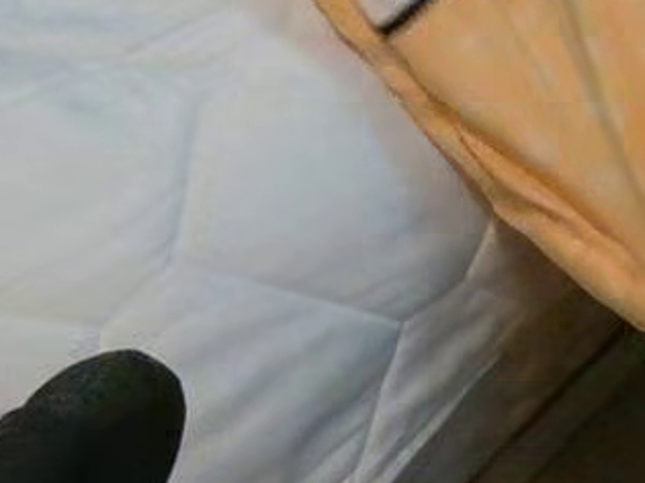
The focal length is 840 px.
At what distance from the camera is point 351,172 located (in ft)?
1.03

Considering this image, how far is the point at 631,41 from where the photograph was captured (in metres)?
0.33

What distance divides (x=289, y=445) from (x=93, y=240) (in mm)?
100

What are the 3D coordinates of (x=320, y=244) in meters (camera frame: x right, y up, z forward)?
(0.000, -0.002, 0.305)

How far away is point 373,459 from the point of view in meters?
0.33

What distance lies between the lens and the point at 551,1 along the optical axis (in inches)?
12.90

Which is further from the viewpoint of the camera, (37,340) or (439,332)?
(439,332)

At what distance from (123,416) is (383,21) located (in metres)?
0.25

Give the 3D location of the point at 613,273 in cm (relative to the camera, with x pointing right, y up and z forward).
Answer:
(10.0, -1.1, 28.4)

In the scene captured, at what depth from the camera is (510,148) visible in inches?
11.63

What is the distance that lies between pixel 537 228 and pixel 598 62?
75mm

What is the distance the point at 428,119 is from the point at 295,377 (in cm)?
10.7

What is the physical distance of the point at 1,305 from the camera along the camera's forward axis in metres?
0.29

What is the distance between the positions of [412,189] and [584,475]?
61.1 centimetres

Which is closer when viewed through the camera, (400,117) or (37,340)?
(37,340)

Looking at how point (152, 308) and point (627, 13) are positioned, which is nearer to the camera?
point (152, 308)

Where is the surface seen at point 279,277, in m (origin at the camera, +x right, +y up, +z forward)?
(-0.015, -0.013, 0.299)

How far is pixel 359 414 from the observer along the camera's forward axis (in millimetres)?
319

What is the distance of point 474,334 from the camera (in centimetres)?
34.7

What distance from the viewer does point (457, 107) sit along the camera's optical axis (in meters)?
0.30

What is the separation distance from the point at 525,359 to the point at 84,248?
227 millimetres
